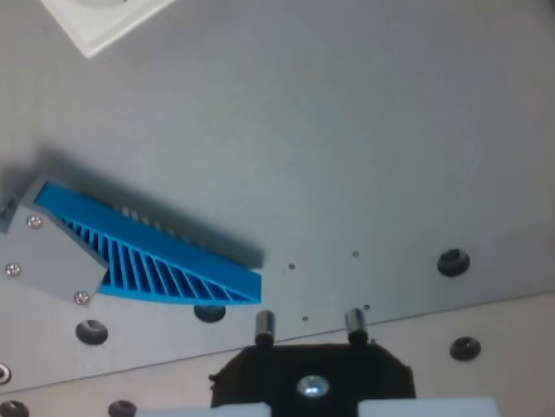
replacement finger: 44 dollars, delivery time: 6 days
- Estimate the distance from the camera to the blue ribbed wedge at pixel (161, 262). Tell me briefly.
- 15.5 inches or so.
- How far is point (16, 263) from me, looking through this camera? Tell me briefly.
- Close to 14.8 inches.
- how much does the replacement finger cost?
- 44 dollars
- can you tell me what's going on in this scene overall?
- it's a view of a mostly empty grey surface with a few round holes near the bottom. a blue ribbed wedge on a grey bracket reaches in from the left, and a black part with two metal pins sits at the bottom. the corner of something white shows at the top left.
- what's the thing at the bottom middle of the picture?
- it's a black part with a screw in it and two short metal pins sticking up.
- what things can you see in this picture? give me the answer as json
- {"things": ["blue ribbed wedge", "grey bracket with screws", "grey flat surface with holes", "black part with two metal pins", "white object at the top edge"]}
